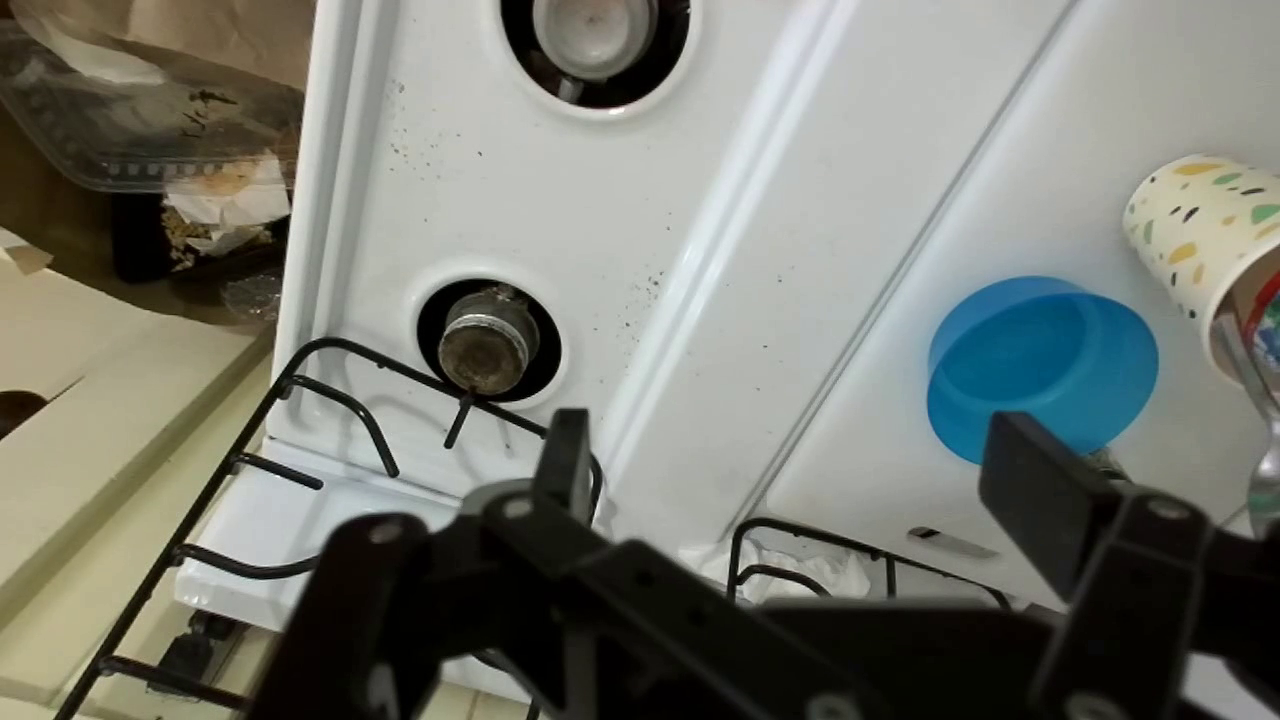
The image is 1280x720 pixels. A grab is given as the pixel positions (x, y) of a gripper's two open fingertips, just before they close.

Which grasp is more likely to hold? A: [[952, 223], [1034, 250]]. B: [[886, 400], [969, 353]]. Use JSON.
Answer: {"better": "B", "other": "misses"}

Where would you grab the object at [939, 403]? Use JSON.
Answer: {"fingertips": [[1002, 321], [1004, 254]]}

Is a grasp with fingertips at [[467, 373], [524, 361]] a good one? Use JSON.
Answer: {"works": false, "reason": "too_narrow"}

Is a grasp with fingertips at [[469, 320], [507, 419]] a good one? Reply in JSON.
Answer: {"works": false, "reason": "finger_hits_object"}

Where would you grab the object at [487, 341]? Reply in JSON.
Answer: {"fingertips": [[429, 349], [540, 380]]}

